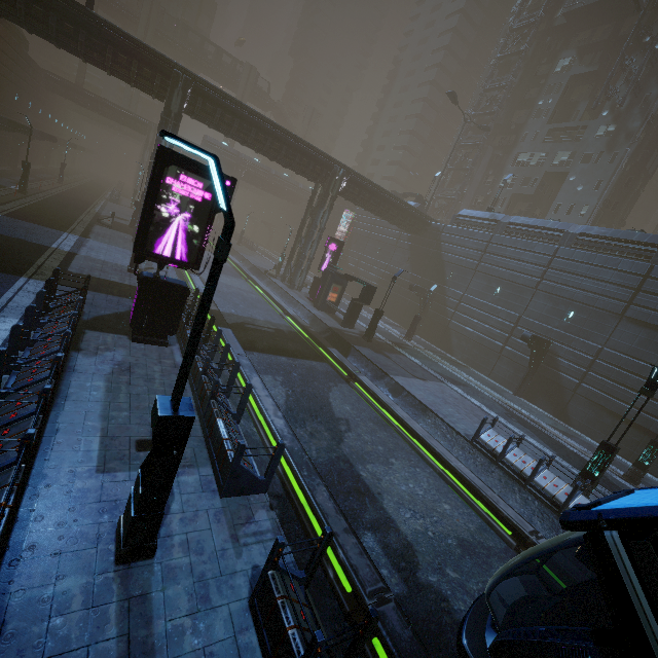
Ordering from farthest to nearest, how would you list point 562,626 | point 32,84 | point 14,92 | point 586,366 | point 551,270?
point 32,84 → point 14,92 → point 551,270 → point 586,366 → point 562,626

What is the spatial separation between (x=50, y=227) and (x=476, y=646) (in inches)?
1045

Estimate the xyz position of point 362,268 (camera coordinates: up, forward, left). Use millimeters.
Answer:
(8375, 45812, -4653)

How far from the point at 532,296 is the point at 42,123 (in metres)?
65.6

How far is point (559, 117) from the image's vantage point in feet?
142

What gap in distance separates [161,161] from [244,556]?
32.8 feet

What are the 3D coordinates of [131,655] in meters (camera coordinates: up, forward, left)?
(-3.87, 3.90, 2.35)

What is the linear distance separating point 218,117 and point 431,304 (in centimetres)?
2521

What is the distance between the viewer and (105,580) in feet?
14.7

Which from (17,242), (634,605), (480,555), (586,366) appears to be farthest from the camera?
(586,366)

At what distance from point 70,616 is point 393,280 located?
21481 mm

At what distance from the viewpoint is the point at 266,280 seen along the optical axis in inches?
1344

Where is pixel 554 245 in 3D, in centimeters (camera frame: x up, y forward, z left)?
(679, 2666, -1828)

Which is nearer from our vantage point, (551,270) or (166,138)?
(166,138)

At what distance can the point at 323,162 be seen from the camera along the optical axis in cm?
2839

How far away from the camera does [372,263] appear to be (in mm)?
43906

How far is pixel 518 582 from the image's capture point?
16.6ft

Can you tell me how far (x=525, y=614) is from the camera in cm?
415

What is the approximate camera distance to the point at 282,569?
4824 millimetres

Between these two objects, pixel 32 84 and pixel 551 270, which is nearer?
pixel 551 270

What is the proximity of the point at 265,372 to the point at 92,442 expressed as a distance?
881 cm

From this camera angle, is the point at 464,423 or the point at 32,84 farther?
the point at 32,84

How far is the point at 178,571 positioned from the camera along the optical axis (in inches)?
195
